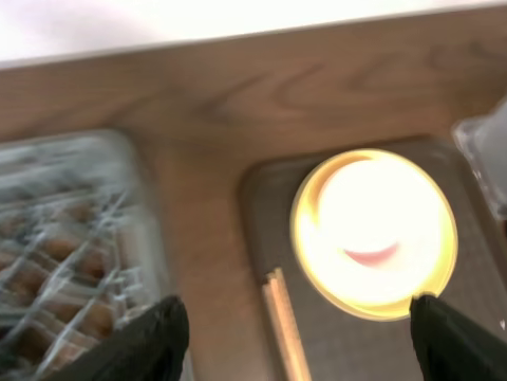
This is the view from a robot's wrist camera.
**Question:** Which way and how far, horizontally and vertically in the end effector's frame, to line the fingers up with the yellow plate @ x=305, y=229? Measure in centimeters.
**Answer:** right: 1.0 cm, down: 12.7 cm

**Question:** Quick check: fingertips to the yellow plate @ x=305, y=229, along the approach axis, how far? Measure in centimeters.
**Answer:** 24.3 cm

